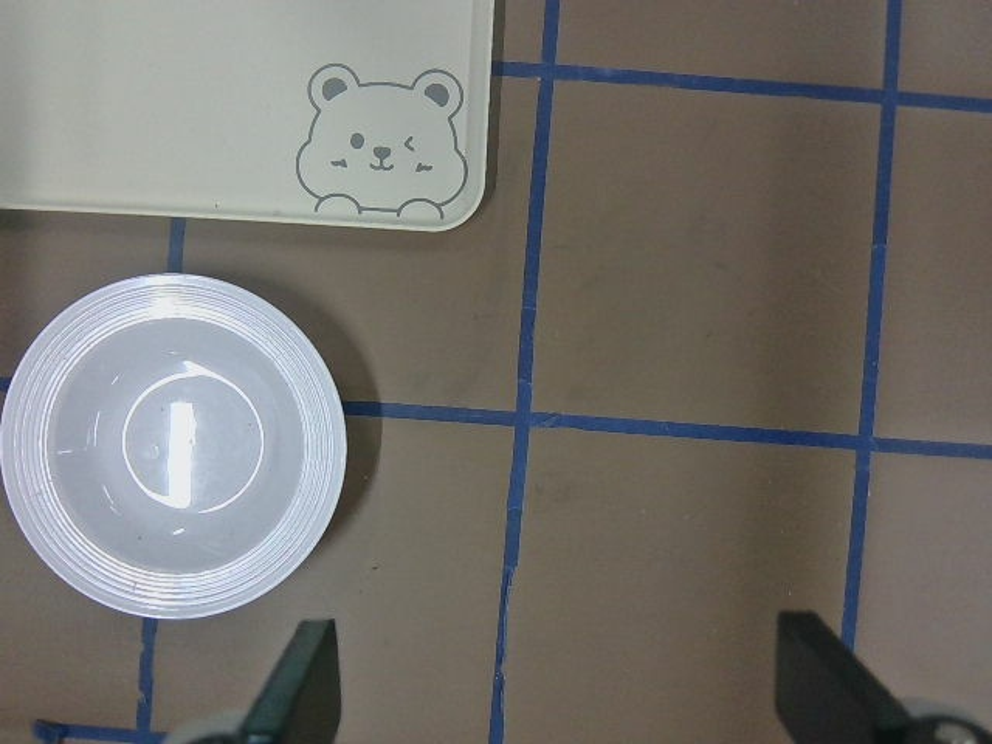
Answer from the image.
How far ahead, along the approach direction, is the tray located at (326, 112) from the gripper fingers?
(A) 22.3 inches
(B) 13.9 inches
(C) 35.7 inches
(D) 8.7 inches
(B)
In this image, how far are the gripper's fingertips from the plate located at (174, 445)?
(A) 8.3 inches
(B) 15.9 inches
(B)
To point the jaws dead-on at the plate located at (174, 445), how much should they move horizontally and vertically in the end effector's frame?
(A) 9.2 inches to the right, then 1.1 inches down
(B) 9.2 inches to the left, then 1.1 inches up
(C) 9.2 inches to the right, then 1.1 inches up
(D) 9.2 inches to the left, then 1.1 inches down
(D)
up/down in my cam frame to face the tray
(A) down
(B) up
(B)
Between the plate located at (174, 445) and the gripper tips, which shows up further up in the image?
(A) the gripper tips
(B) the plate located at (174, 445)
(B)
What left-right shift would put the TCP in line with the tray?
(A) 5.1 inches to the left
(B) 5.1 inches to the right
(A)
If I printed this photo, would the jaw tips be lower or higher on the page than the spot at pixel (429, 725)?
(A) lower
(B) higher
(B)
